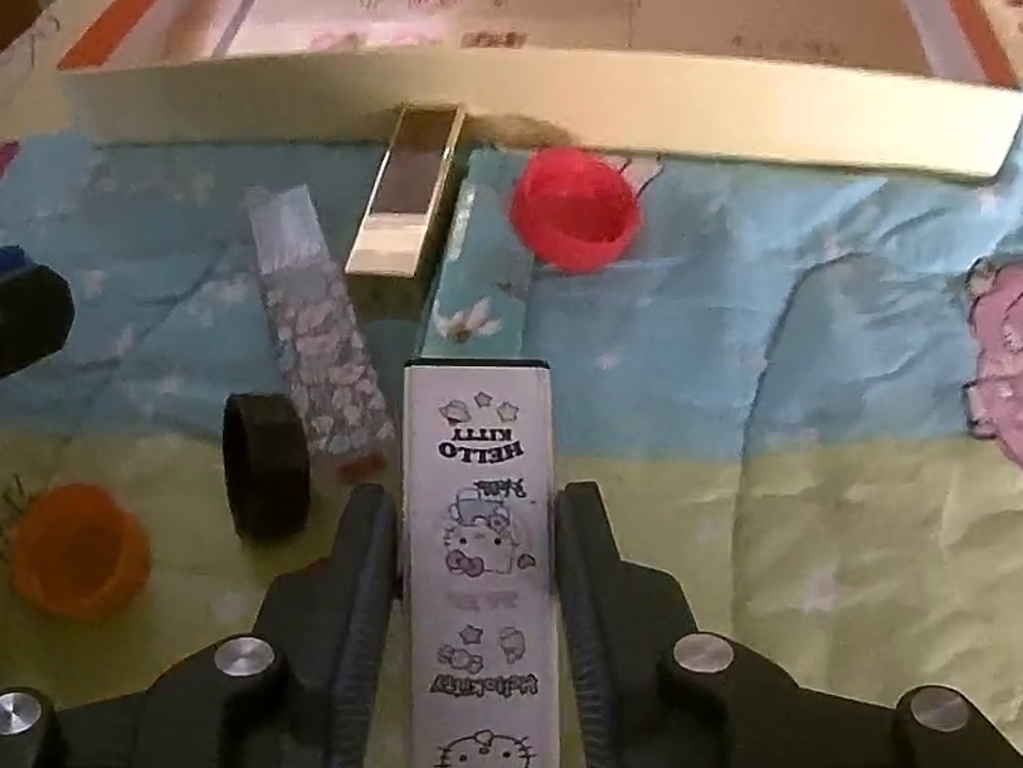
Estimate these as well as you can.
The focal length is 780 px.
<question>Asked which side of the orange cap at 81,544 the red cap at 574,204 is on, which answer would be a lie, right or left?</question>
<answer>left</answer>
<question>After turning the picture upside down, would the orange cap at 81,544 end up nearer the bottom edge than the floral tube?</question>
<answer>no</answer>
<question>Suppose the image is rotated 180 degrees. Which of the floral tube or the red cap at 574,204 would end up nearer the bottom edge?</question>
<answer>the red cap</answer>
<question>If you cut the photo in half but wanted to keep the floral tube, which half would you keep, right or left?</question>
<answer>left</answer>
